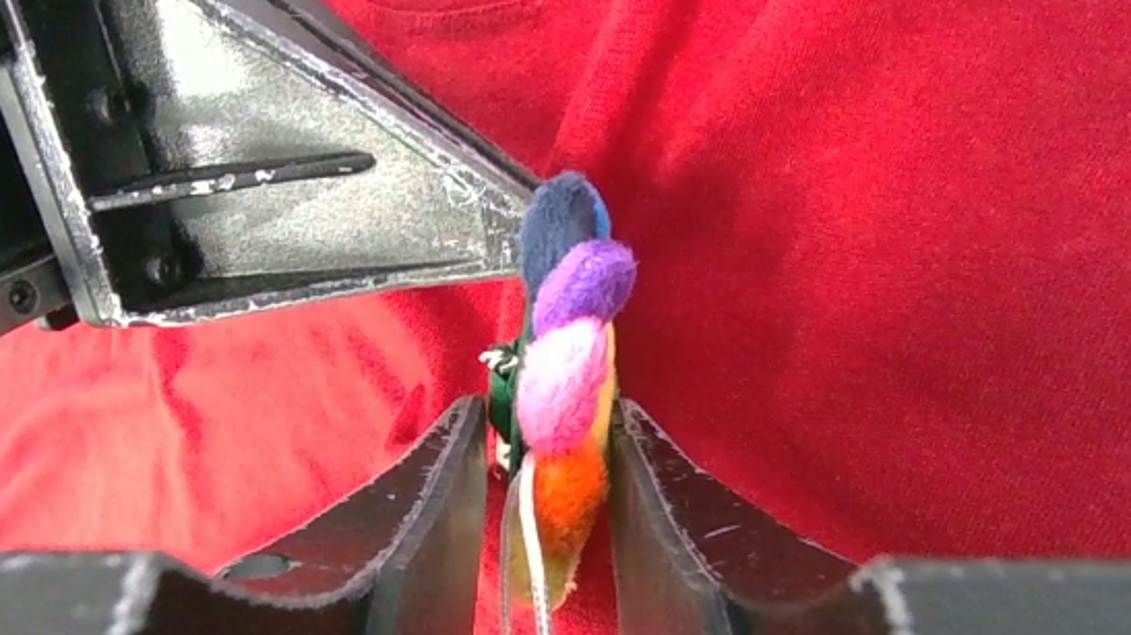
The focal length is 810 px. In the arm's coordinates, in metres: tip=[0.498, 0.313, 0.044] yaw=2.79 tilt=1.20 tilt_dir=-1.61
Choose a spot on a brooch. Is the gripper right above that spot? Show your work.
Brooch: at (569, 381)
Spot straight below the gripper: (580, 420)
Offset right in the image: about 0.025 m
Offset up in the image: about 0.001 m
Image right, in the arm's axes = (cos(yaw), sin(yaw)) = (cos(2.79), sin(2.79)) = (-0.939, 0.344)
Image up, in the arm's axes = (-sin(yaw), cos(yaw)) = (-0.344, -0.939)
Move = offset right * image right + offset up * image up = 0.025 * (-0.939, 0.344) + 0.001 * (-0.344, -0.939) = (-0.024, 0.008) m
Target = tip + move = (0.498, 0.313) + (-0.024, 0.008) = (0.474, 0.321) m
Length of the move = sqrt((-0.024)^2 + 0.008^2) = 0.025 m
Lined up (within 0.02 m)? 0.025 >= 0.02, so no
